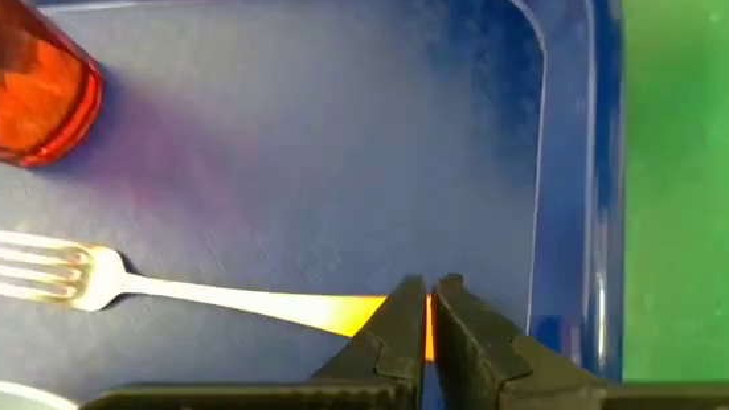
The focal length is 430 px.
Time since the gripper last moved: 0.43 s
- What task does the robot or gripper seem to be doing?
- Handling a fork on a tray
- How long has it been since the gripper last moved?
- It has been 0.43 s since the gripper last moved.
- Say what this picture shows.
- A dark gripper is at the end of a fork's handle on a blue tray, with a red, see-through object near the top left corner.
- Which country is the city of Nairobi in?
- Nairobi is in Kenya.
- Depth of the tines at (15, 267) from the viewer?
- About 207mm.
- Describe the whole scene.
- A blue tray with a raised rim sits beside a bright green surface on the right. On the tray are a shiny fork and a red, see-through object, with part of a pale rounded object at the lower left. Dark gripper fingers reach in from the bottom edge around the end of the fork's handle.
